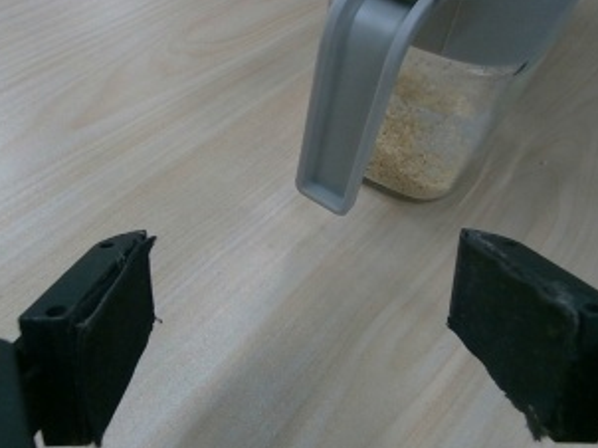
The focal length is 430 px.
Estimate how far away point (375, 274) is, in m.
0.164
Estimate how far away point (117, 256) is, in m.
0.083
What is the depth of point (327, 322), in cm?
15.3
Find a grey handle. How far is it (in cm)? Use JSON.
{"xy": [375, 18], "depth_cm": 10.9}
